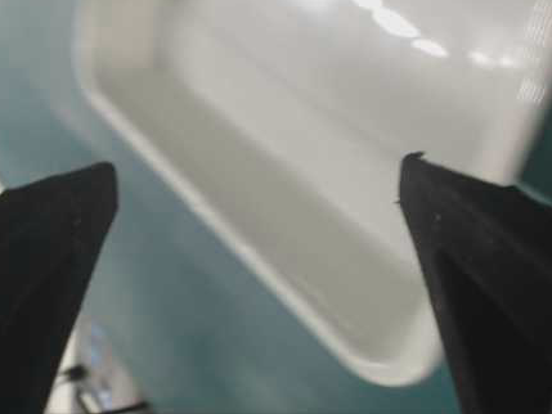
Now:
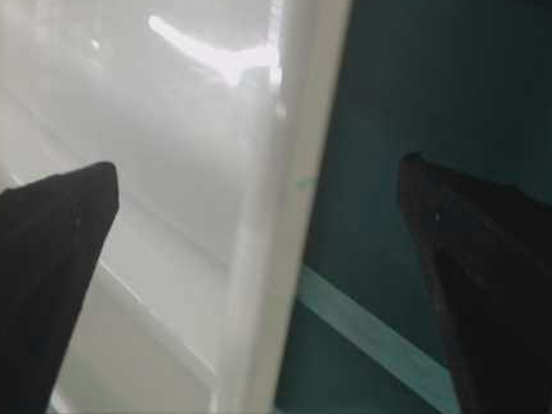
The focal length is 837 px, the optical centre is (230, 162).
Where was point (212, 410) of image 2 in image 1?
[405, 297]
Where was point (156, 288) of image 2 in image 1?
[354, 196]
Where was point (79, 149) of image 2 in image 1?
[283, 76]
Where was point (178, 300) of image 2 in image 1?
[376, 206]
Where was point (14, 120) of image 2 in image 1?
[212, 46]
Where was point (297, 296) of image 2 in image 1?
hidden
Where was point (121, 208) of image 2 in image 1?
[324, 128]
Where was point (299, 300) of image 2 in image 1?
hidden
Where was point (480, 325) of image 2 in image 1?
on the gripper
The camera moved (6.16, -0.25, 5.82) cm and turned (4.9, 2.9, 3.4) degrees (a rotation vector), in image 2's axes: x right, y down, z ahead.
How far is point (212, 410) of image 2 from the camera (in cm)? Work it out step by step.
Same point in image 1: (405, 297)
Lens distortion: small
With the camera's turn undone = (405, 297) rotated by (-4.9, -2.9, -3.4) degrees = (374, 360)
Disparity in x = 374 − 212 = 162 px
Pixels from centre = 374 − 230 = 144 px
Depth = (focal length × move right − pixels from centre × move ahead) ÷ disparity = (837 × 6.16 − 144 × 5.82) ÷ 162 = (5155.92 − 838.08) ÷ 162 = 4317.84 ÷ 162 = 26.7 cm
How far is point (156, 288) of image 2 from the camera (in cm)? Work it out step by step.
Same point in image 1: (354, 196)
Lens distortion: small
With the camera's turn undone = (354, 196) rotated by (-4.9, -2.9, -3.4) degrees = (316, 261)
Disparity in x = 316 − 156 = 160 px
Pixels from centre = 316 − 230 = 86 px
Depth = (focal length × move right − pixels from centre × move ahead) ÷ disparity = (837 × 6.16 − 86 × 5.82) ÷ 160 = (5155.92 − 500.52) ÷ 160 = 4655.4 ÷ 160 = 29.1 cm
